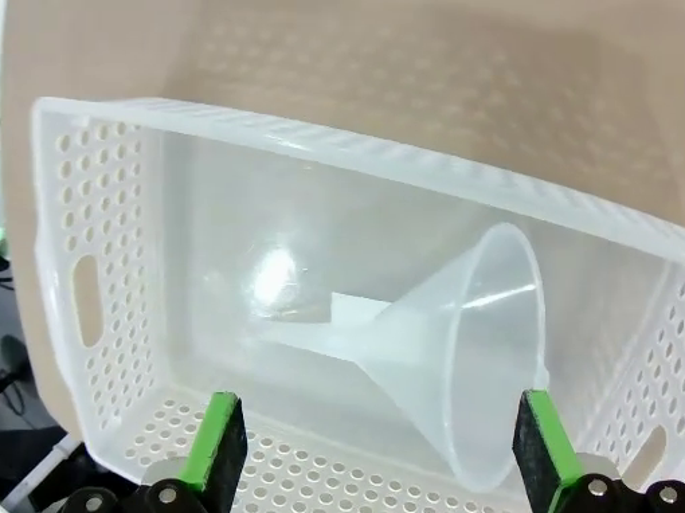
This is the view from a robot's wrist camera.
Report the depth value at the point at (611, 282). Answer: 199 mm.
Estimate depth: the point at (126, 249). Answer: 247 mm.
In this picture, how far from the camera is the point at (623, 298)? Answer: 200 mm.
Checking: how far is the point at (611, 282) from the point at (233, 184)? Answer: 188 mm.
